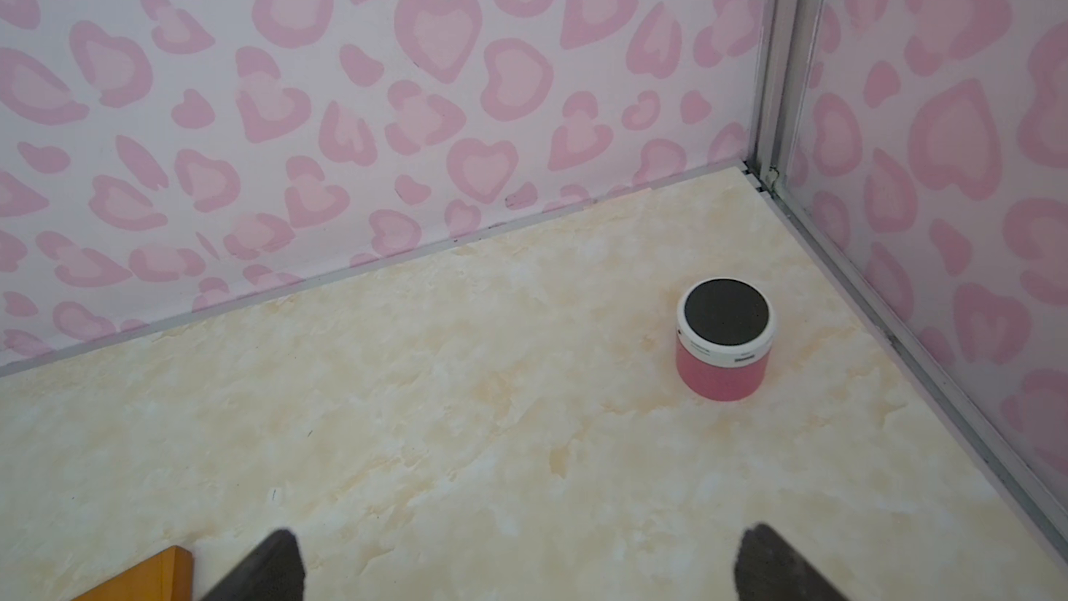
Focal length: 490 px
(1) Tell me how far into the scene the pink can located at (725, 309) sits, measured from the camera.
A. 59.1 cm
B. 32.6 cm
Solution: B
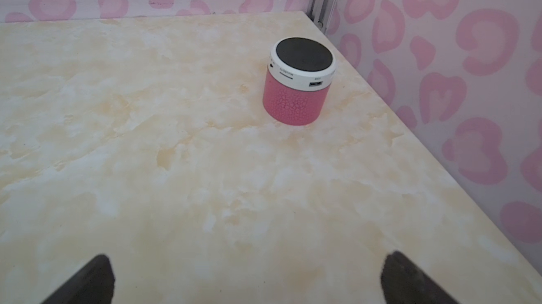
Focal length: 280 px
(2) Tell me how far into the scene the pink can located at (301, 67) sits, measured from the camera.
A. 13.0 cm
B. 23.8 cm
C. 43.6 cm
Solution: B
